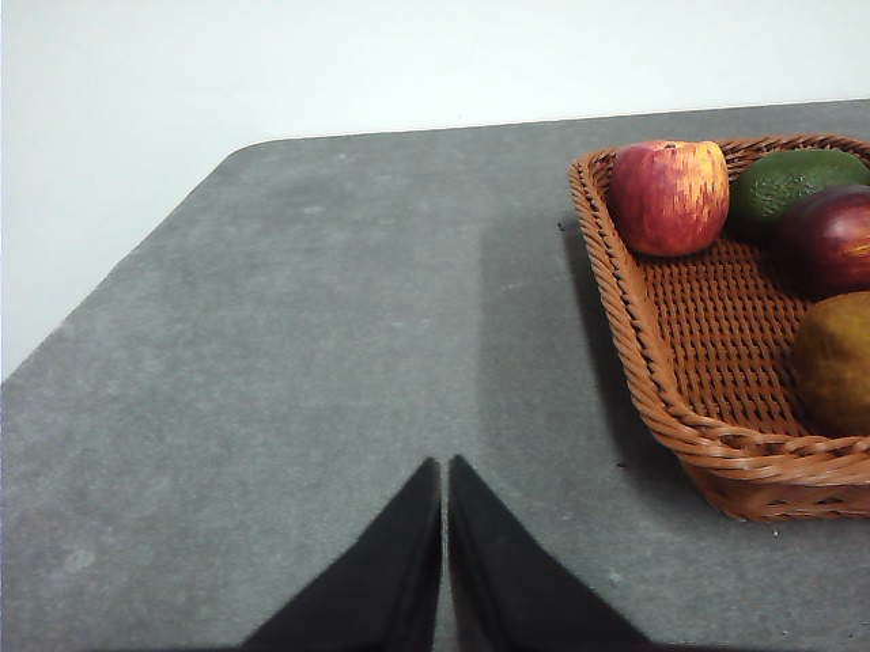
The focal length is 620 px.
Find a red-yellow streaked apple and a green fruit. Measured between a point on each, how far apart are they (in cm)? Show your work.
Red-yellow streaked apple: pixel (669, 184), depth ≈ 35.6 cm
Green fruit: pixel (780, 177), depth ≈ 37.1 cm
Gap in the image plane ≈ 7.2 cm
Depth gap = 37.1 - 35.6 = 1.5 cm
Straight-line distance = sqrt(gap in the image plane^2 + depth gap^2) = sqrt(7.2^2 + 1.5^2) = 7.4 cm
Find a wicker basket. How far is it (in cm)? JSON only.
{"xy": [704, 322], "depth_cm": 33.5}
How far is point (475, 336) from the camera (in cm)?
36.1
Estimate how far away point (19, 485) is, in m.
0.288
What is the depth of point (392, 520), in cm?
9.5
